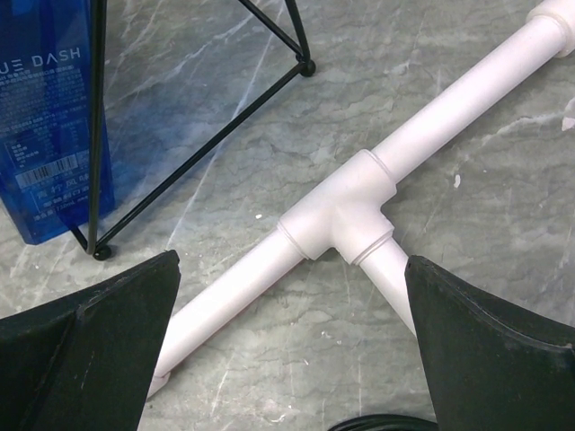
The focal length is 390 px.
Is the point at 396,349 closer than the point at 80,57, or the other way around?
the point at 80,57

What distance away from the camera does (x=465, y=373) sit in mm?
92

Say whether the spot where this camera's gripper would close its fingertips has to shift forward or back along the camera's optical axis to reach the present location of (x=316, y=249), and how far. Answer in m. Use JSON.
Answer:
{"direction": "forward", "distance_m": 0.077}

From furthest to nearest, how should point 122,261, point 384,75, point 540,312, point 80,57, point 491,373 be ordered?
1. point 122,261
2. point 384,75
3. point 540,312
4. point 80,57
5. point 491,373

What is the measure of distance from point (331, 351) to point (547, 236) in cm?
14.8

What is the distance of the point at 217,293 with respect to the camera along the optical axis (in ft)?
0.771

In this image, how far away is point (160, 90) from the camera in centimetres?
29.3

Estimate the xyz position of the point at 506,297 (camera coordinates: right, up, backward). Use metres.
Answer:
(0.130, -0.049, -0.225)

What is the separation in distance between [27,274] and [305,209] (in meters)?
0.222

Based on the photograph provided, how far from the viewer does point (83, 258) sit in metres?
0.289

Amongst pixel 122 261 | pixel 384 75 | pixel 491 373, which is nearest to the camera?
pixel 491 373

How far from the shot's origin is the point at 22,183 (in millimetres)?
208

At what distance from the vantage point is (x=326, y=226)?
8.71 inches

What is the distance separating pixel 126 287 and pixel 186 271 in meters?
0.165

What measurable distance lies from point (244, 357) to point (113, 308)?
168mm

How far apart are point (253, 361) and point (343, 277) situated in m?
0.079

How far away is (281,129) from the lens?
268 mm

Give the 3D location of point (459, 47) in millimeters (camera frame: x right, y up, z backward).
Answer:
(113, 111, -249)

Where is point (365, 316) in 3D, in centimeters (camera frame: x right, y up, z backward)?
(4.9, -6.3, -24.1)

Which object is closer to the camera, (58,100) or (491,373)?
(491,373)

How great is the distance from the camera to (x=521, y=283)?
224 millimetres

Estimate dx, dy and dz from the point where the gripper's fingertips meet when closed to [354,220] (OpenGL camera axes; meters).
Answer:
(0.036, 0.015, -0.068)

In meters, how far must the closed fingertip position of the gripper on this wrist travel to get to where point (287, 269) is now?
0.085

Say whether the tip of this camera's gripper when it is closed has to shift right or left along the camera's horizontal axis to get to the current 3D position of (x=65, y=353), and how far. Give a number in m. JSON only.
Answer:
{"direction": "left", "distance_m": 0.047}

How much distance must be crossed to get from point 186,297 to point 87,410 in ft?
0.591

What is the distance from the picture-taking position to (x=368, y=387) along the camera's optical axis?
235 millimetres

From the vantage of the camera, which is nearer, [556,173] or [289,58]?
[556,173]
